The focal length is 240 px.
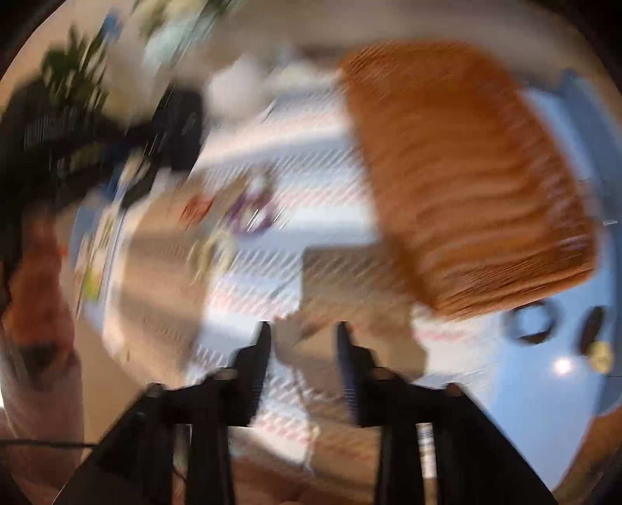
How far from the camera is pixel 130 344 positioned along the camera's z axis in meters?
0.358

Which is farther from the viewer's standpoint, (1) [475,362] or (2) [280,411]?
(2) [280,411]

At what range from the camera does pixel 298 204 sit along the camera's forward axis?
0.854 ft

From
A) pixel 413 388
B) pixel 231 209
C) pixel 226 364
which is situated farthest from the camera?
pixel 231 209

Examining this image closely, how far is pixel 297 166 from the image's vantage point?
274 millimetres

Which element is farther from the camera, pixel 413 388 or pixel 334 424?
pixel 334 424

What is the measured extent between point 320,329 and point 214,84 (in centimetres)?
33.3

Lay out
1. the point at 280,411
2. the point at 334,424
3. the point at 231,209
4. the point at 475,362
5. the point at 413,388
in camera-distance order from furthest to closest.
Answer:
the point at 231,209, the point at 280,411, the point at 334,424, the point at 475,362, the point at 413,388

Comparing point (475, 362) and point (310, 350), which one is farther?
point (310, 350)

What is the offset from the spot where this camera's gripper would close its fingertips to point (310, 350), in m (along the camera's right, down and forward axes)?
(0.003, 0.044, 0.088)

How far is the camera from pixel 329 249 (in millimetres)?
233

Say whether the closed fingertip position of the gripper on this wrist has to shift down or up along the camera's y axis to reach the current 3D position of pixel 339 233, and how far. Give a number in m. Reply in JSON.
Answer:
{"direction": "up", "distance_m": 0.068}

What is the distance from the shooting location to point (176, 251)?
0.340 m

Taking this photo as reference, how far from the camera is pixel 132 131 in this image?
112 mm

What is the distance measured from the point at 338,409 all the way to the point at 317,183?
0.234 meters

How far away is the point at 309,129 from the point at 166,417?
32.6cm

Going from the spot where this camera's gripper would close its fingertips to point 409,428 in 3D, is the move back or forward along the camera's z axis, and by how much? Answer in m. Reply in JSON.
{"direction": "back", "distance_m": 0.074}

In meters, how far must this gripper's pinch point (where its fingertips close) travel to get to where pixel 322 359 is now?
0.097

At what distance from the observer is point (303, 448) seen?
0.634 feet

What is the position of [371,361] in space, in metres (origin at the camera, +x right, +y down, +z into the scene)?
(0.028, 0.041, 0.094)

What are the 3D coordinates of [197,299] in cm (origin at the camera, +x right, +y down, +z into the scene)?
(-14.5, 4.6, 29.5)

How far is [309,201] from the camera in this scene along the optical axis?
0.255 m

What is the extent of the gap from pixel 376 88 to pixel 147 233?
46.3 centimetres

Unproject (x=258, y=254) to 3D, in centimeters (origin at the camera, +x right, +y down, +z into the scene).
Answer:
(-5.4, -1.2, 26.7)

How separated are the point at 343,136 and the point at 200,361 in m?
0.332

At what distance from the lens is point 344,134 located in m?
0.257

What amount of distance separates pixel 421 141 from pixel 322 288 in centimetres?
18.1
